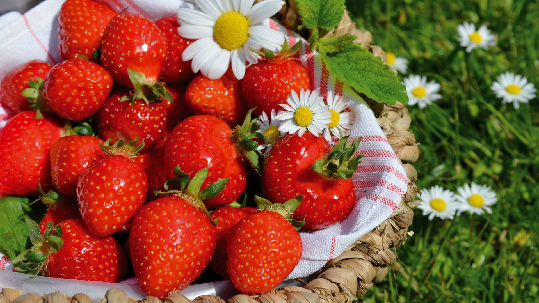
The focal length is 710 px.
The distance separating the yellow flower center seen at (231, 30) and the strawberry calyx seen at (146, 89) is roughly 42 mm.
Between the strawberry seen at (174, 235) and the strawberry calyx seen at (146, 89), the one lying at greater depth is the strawberry calyx.
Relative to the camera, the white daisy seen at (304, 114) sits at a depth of 273 mm.
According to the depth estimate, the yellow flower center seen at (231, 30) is 291 mm from the camera.
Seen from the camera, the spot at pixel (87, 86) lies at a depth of 281 mm.
